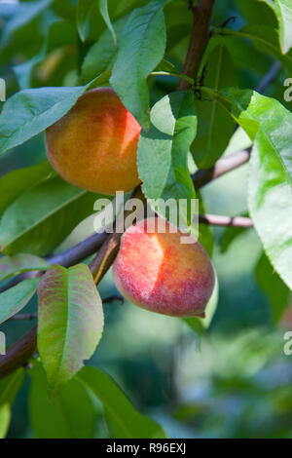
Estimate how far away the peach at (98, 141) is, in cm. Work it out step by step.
Edges: (101, 87), (100, 194)
Actual size ≈ 6.2 cm
Size in the image = sqrt((101 - 100)^2 + (194 - 87)^2) = 107 px
Focal length ≈ 1170 px
Distance from the camera = focal length * actual size / size in the image = 1170 * 6.2 / 107 = 67.8 cm
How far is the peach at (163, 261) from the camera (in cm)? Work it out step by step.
Edges: (112, 268), (213, 268)
Actual size ≈ 5.8 cm
Size in the image = 213 - 112 = 101 px
Distance from the camera = focal length * actual size / size in the image = 1170 * 5.8 / 101 = 67.2 cm
